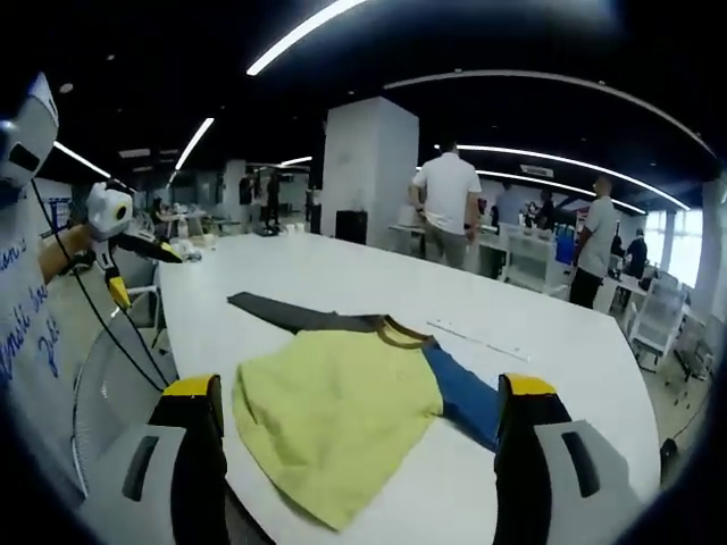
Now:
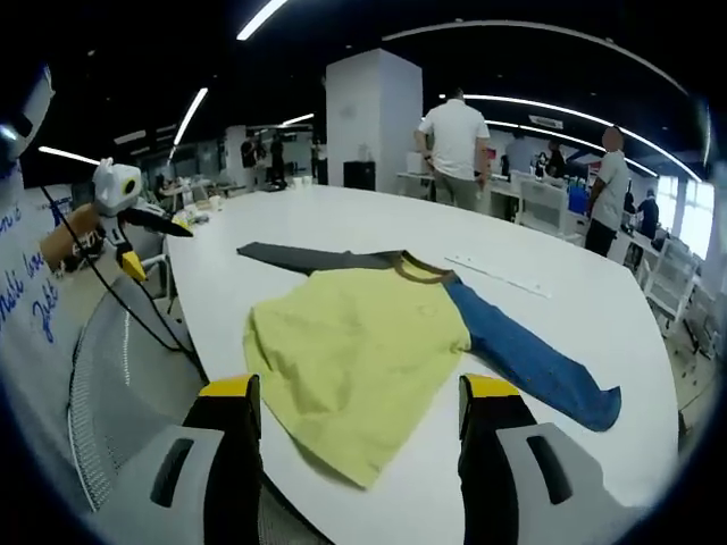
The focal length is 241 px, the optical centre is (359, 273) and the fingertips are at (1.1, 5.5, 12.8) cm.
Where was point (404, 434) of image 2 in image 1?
[376, 487]
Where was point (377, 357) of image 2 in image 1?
[356, 417]
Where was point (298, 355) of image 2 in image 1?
[282, 412]
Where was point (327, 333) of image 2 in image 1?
[311, 393]
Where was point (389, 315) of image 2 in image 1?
[368, 379]
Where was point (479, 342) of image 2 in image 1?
[452, 408]
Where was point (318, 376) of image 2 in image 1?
[301, 432]
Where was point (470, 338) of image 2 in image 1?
[443, 404]
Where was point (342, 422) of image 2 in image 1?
[321, 475]
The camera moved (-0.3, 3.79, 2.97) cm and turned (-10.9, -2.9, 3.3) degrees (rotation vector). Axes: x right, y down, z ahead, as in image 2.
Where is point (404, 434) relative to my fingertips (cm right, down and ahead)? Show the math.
Match in image 1: (376, 487)
Lens distortion: too large to triangulate
Depth ≈ 20.8 cm
Right of the camera ≈ 4.7 cm
Down from the camera ≈ 16.9 cm
From the fingertips = (right, down, depth) - fingertips = (4.7, 16.9, 20.8) - (1.1, 5.5, 12.8) = (3.6, 11.4, 8.0) cm
Between the fingers? no
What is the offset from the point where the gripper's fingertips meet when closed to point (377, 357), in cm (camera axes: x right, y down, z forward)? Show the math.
Match in image 1: (356, 417)
Lens distortion: too large to triangulate
Depth ≈ 30.7 cm
Right of the camera ≈ 2.4 cm
Down from the camera ≈ 11.2 cm
From the fingertips = (right, down, depth) - fingertips = (2.4, 11.2, 30.7) - (1.1, 5.5, 12.8) = (1.3, 5.7, 17.9) cm
Between the fingers? no
